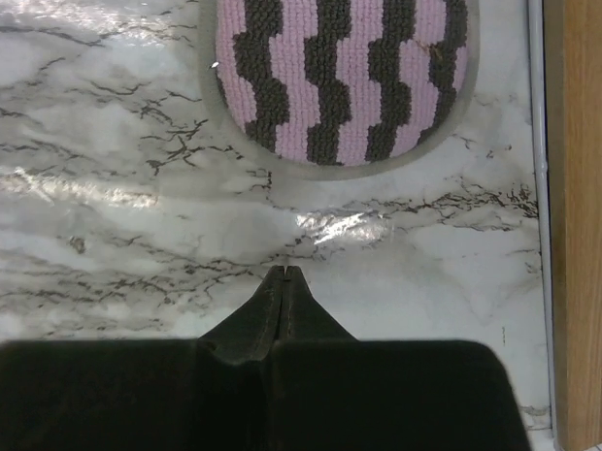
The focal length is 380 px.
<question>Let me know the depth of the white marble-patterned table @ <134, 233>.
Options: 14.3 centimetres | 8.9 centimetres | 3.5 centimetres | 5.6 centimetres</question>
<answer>14.3 centimetres</answer>
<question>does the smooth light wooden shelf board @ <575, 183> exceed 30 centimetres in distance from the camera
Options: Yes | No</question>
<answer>No</answer>
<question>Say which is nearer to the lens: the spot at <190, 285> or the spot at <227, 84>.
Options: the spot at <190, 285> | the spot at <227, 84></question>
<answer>the spot at <227, 84></answer>
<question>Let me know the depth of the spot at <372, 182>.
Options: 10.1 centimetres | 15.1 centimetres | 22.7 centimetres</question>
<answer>15.1 centimetres</answer>
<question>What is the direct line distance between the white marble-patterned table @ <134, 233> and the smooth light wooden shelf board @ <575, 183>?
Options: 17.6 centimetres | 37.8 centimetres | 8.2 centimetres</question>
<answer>17.6 centimetres</answer>
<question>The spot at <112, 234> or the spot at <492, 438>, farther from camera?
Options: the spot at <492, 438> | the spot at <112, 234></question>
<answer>the spot at <112, 234></answer>
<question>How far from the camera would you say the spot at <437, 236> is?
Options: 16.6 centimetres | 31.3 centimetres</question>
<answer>16.6 centimetres</answer>
